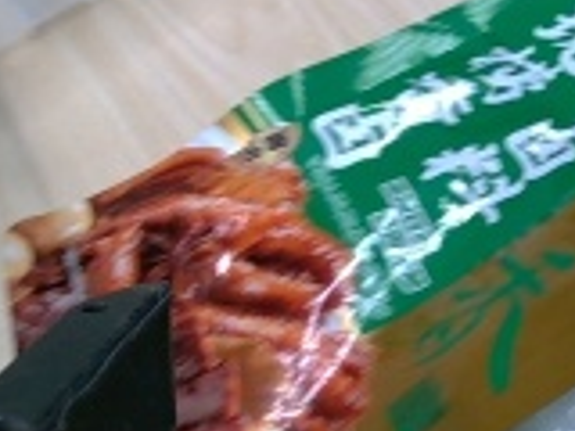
depth reading for the spot at pixel (127, 174):
27.8 cm
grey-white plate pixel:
no grey-white plate visible
the green packet @ (407, 220) → the spot at pixel (278, 235) length:
3.8 cm
